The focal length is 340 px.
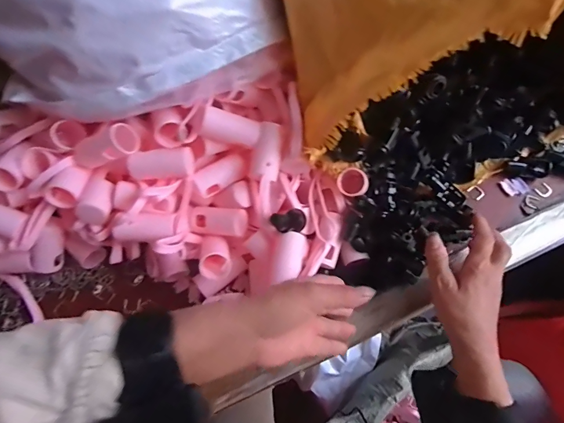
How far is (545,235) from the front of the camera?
42.9 centimetres

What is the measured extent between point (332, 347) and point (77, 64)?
1.142ft

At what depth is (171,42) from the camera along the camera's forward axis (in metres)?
0.312

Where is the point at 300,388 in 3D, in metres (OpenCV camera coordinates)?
(0.043, 0.412, 0.796)

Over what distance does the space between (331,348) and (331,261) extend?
102mm

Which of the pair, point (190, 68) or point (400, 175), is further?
point (400, 175)

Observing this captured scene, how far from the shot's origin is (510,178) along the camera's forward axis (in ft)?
1.535

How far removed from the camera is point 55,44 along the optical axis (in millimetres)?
307

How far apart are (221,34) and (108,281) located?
12.58 inches

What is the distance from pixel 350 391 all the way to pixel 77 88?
2.338ft

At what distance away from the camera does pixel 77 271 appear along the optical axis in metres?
0.430

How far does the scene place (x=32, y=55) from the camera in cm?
31.9

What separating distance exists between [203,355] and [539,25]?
30.7 centimetres

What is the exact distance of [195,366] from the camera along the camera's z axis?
23.6 centimetres

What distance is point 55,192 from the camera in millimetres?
359

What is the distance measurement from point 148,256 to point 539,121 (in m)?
0.535

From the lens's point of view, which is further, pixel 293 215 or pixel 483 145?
pixel 483 145

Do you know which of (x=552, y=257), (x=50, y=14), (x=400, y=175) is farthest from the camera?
(x=552, y=257)

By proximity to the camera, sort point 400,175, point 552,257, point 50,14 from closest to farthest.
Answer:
point 50,14
point 400,175
point 552,257

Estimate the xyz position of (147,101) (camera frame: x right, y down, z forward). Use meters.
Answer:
(-0.133, -0.108, 0.338)

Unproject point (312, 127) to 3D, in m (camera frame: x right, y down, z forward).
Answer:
(0.032, -0.089, 0.362)

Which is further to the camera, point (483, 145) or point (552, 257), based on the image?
point (552, 257)

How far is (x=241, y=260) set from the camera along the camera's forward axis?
41.5cm
